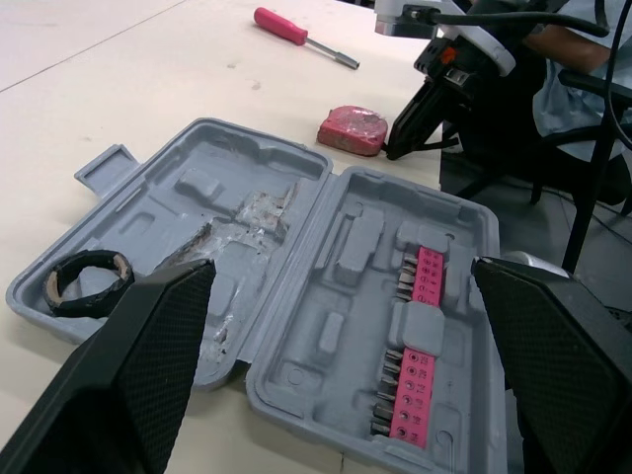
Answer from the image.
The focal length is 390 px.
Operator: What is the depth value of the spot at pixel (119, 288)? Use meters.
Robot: around 0.200 meters
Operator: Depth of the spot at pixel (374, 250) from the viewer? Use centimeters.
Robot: around 25.2 centimeters
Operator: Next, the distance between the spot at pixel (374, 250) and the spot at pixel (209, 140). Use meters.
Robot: around 0.165 meters
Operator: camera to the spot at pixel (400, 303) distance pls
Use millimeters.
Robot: around 227 millimeters
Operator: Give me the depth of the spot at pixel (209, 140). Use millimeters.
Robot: around 316 millimeters
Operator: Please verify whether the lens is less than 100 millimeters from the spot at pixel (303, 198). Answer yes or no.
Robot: no
